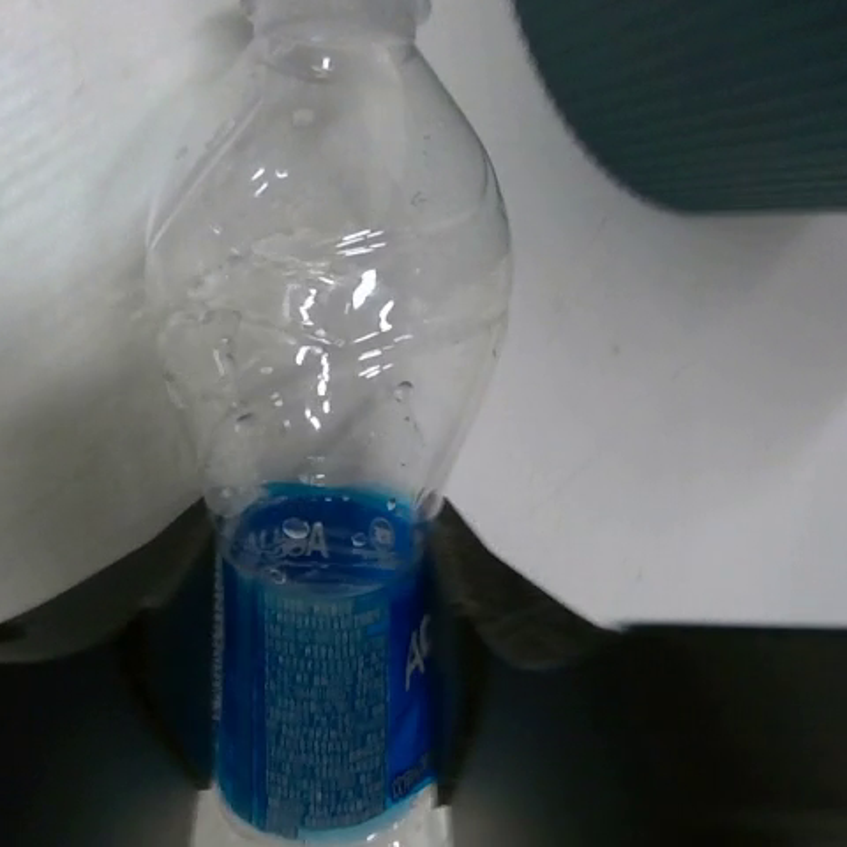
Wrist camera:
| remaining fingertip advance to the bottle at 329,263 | 5 cm |
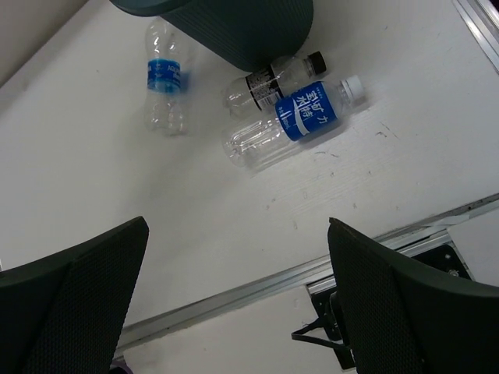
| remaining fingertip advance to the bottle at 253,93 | 30 cm |
